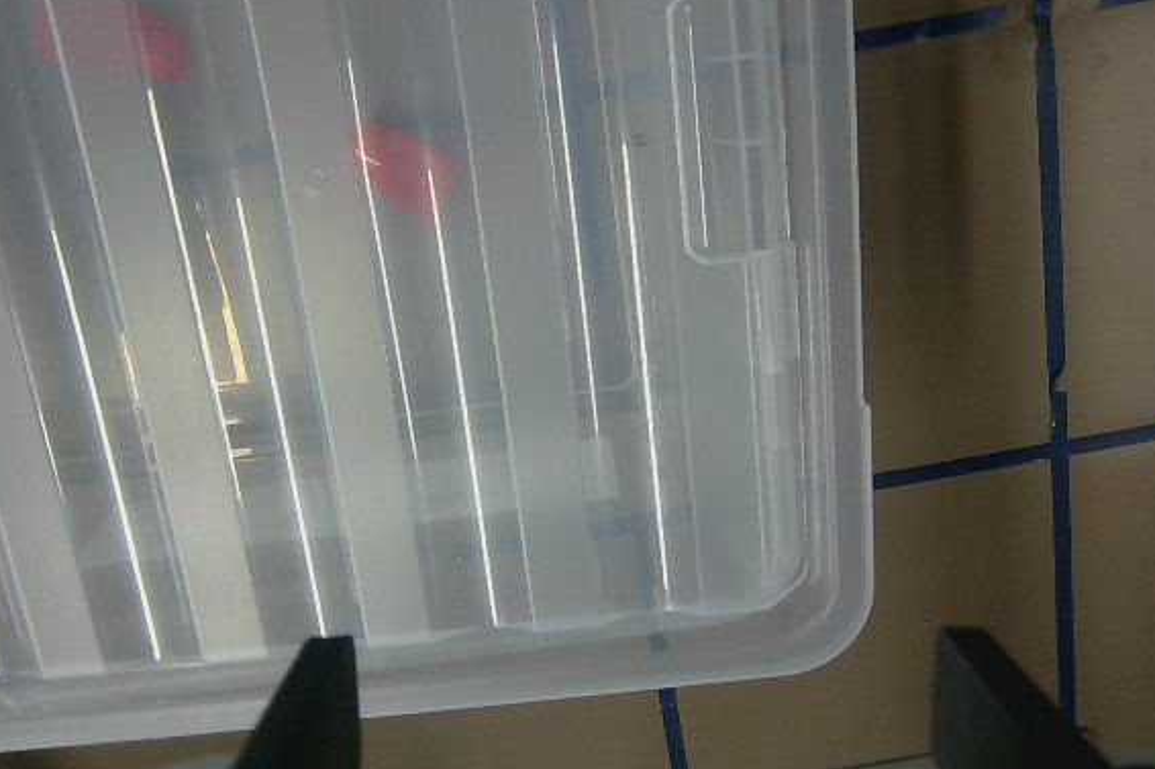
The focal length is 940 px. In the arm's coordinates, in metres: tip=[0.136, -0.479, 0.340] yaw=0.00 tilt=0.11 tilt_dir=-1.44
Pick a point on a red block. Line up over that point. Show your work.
Red block: pixel (390, 168)
Where the gripper would land: (584, 290)
Offset right in the picture ~ -0.082 m
Offset up in the picture ~ 0.070 m
Picture right, in the arm's axes = (cos(yaw), sin(yaw)) = (cos(0.00), sin(0.00)) = (1.000, 0.000)
Picture up, in the arm's axes = (-sin(yaw), cos(yaw)) = (0.000, 1.000)
Move = offset right * picture right + offset up * picture up = -0.082 * (1.000, 0.000) + 0.070 * (0.000, 1.000) = (-0.082, 0.070) m
New position = tip + move = (0.136, -0.479) + (-0.082, 0.070) = (0.054, -0.409) m
Length of the move = sqrt((-0.082)**2 + 0.070**2) = 0.108 m
Lined up already (within 0.02 m)? 0.108 >= 0.02, so no
